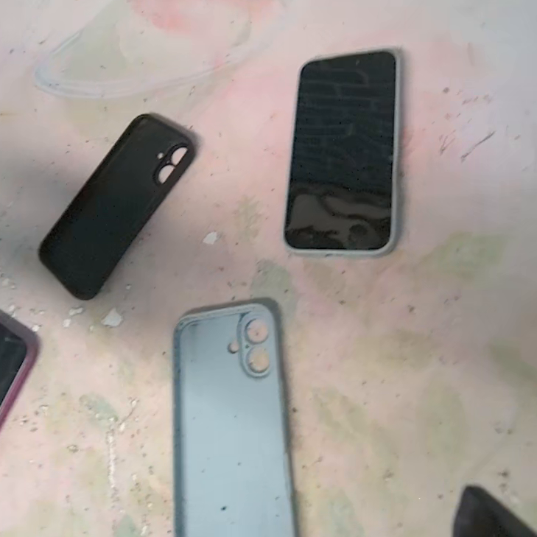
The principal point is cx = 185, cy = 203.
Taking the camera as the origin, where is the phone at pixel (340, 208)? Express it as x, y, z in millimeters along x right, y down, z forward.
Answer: (93, -15, 334)
